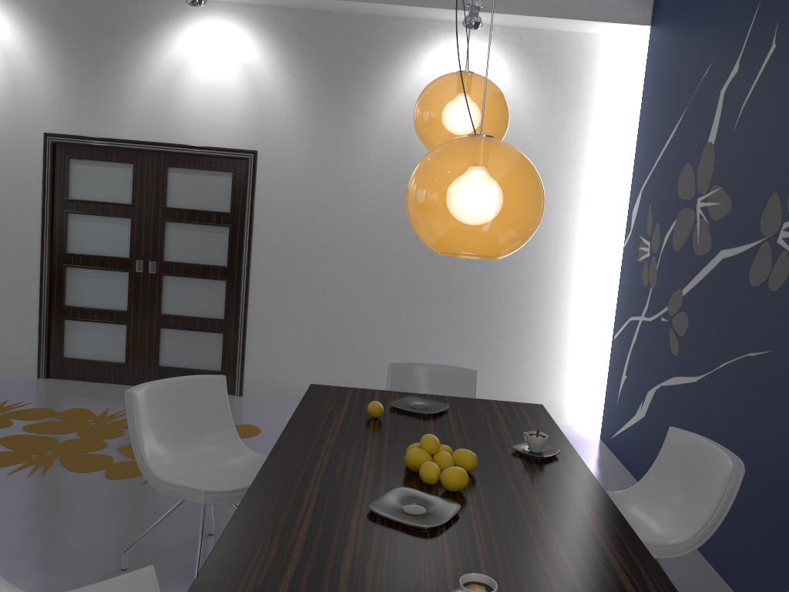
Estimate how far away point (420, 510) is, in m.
1.949
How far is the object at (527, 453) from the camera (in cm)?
256.3
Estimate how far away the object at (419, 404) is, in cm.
304.1
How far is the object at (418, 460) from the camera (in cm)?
226.1
